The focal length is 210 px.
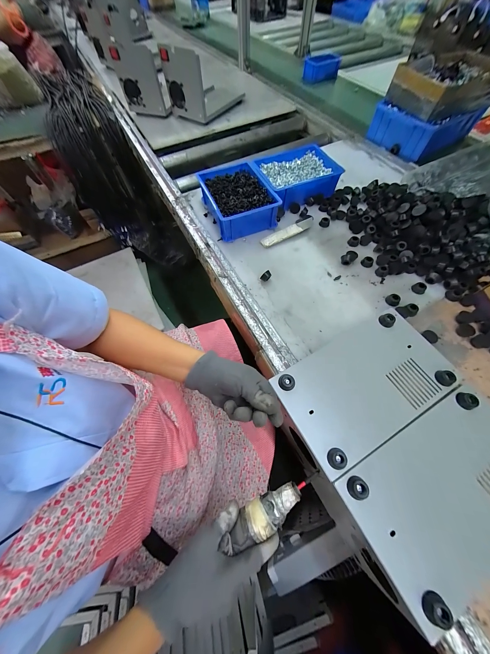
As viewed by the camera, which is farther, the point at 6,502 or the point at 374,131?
the point at 374,131

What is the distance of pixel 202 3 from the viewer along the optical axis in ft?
3.926

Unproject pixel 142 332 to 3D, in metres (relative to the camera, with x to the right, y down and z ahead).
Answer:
(-0.158, 0.009, 0.329)

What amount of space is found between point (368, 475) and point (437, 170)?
668 mm

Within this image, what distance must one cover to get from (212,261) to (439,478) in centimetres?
51.5

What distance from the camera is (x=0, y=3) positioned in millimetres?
885

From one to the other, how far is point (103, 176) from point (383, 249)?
108.9 cm

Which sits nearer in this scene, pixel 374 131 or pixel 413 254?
pixel 413 254

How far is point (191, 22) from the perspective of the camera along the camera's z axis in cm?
121.3

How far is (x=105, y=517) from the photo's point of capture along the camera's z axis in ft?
0.615

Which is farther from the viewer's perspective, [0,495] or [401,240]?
[401,240]

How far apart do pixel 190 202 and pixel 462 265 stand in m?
0.636

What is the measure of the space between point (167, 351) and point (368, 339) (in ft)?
1.106

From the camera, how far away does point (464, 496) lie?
0.268 metres

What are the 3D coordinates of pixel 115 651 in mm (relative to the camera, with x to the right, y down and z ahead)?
(-129, 323, 214)

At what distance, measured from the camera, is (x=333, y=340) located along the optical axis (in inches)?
15.04

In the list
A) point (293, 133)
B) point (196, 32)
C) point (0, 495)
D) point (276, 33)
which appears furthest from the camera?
point (276, 33)

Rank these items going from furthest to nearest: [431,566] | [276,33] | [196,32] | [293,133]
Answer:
[276,33] → [196,32] → [293,133] → [431,566]

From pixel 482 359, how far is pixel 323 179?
1.624 feet

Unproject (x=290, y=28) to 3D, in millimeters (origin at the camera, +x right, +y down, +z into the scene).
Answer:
(322, -2126, 1526)

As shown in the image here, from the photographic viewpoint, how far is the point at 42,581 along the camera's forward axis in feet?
0.454

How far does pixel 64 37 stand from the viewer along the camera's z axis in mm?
1321

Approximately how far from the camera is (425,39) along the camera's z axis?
0.983 metres
